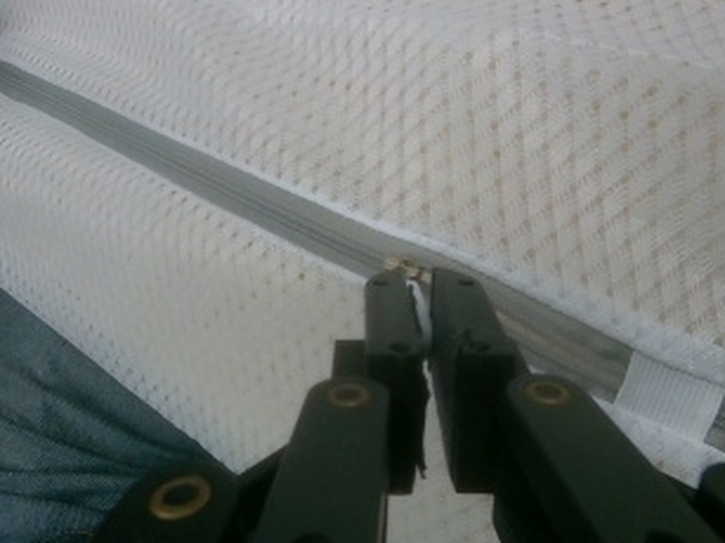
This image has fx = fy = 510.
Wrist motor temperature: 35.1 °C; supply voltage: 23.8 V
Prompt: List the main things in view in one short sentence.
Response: In view are white mesh fabric, a grey zipper, a white tab, some blue denim and the black gripper.

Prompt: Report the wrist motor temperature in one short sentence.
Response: The wrist motor temperature is 35.1 °C.

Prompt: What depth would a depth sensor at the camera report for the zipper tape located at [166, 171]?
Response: approximately 22.2 cm

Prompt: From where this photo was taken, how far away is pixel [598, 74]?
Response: approximately 15.4 cm

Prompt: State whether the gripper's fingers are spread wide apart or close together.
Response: The gripper's fingers are close together.

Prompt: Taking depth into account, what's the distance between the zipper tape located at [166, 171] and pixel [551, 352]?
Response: approximately 17.2 cm

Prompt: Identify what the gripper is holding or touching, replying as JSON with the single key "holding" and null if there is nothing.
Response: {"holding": "zipper pull"}

